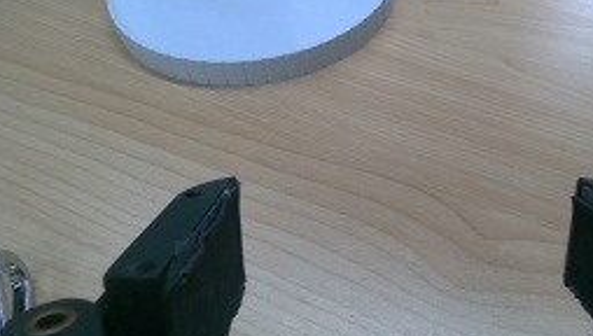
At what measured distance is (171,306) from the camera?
69 millimetres

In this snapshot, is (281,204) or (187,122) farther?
(187,122)

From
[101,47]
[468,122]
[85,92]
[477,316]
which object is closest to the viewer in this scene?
[477,316]

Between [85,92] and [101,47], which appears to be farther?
[101,47]

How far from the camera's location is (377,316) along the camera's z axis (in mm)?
182

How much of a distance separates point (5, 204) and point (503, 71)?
24.3 centimetres

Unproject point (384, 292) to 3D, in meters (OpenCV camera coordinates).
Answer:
(0.033, 0.047, 0.187)

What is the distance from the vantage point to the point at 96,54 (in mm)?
299

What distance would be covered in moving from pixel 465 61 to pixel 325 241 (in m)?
0.13

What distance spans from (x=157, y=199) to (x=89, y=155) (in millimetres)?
46

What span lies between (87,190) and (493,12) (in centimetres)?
23.4

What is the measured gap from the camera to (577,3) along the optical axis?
0.924 ft

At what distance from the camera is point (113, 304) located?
0.230 feet

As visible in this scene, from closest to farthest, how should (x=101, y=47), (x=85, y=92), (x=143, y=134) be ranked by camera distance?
(x=143, y=134), (x=85, y=92), (x=101, y=47)

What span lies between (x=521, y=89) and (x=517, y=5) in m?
0.07

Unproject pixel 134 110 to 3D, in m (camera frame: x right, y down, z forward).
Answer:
(-0.079, -0.028, 0.266)

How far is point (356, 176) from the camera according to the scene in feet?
0.73

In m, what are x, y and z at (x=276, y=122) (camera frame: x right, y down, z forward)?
(-0.009, -0.022, 0.249)

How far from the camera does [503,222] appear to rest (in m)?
0.20

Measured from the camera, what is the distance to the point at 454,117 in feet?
0.78

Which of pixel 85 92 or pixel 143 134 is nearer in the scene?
pixel 143 134

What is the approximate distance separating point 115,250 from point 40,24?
180mm

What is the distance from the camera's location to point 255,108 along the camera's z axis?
257mm
